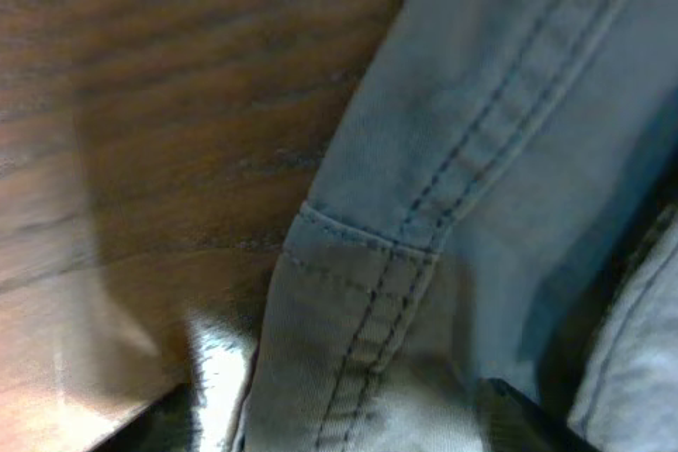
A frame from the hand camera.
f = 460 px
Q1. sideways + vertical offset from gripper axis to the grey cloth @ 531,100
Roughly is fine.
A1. right by 0.04 m / up by 0.06 m

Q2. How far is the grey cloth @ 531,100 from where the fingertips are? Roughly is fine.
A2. about 0.07 m

